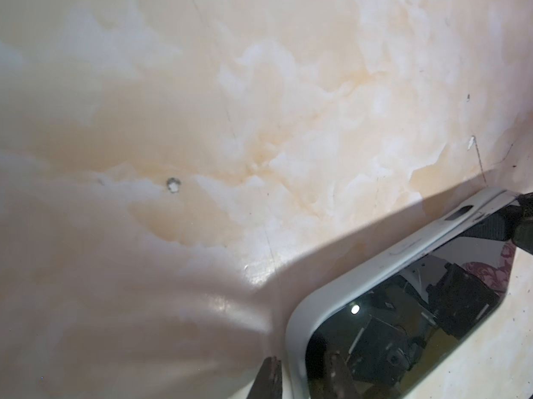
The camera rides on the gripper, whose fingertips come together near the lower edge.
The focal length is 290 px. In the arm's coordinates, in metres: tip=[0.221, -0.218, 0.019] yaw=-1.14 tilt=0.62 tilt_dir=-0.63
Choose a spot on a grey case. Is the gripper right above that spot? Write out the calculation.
Grey case: at (299, 336)
Where the gripper would land: (297, 375)
Offset right in the image ~ 0.001 m
Offset up in the image ~ 0.013 m
Image right, in the arm's axes = (cos(yaw), sin(yaw)) = (cos(-1.14), sin(-1.14)) = (0.418, -0.909)
Image up, in the arm's axes = (-sin(yaw), cos(yaw)) = (0.909, 0.418)
Move = offset right * image right + offset up * image up = 0.001 * (0.418, -0.909) + 0.013 * (0.909, 0.418) = (0.012, 0.005) m
Target = tip + move = (0.221, -0.218) + (0.012, 0.005) = (0.233, -0.213) m
Length of the move = sqrt(0.012**2 + 0.005**2) = 0.013 m
Lined up (within 0.02 m)? 0.013 < 0.02, so yes
